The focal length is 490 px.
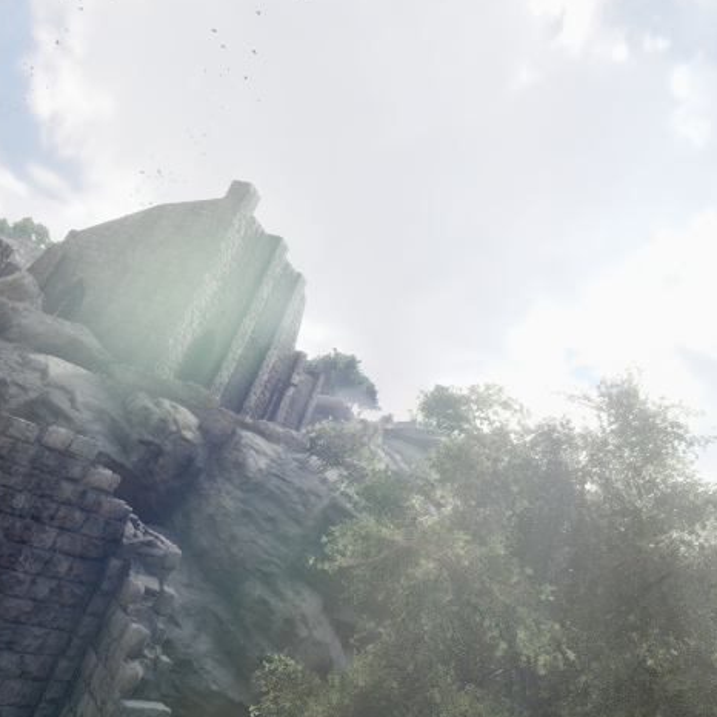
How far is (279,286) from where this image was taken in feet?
112

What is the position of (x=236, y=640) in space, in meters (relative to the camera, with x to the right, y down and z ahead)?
(-3.68, 8.47, 16.10)

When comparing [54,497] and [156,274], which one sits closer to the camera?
[54,497]

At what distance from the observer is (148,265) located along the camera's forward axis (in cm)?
2733

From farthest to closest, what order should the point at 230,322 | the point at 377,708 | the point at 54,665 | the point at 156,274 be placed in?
1. the point at 230,322
2. the point at 156,274
3. the point at 54,665
4. the point at 377,708

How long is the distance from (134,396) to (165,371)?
5.59 meters

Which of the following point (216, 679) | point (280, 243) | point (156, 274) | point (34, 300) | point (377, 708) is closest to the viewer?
point (377, 708)

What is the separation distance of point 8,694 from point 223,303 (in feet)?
68.8

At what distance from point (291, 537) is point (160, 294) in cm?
1511

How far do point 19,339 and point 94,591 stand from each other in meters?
13.3

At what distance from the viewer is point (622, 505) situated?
851 centimetres

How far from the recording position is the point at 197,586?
16.7 m

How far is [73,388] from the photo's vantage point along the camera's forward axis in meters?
18.2

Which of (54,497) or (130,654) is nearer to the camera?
(130,654)

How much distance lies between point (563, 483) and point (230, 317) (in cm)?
2434

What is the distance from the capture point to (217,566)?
17394 mm

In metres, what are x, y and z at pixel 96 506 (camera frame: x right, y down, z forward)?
(-5.45, 3.02, 10.87)

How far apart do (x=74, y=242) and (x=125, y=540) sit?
24.1 metres

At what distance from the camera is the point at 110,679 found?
9029 mm

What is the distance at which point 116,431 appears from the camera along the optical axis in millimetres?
18494

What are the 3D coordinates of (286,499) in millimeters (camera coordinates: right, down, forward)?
(-2577, 5024, 18712)

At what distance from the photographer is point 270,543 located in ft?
58.4

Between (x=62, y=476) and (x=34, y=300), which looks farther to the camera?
(x=34, y=300)
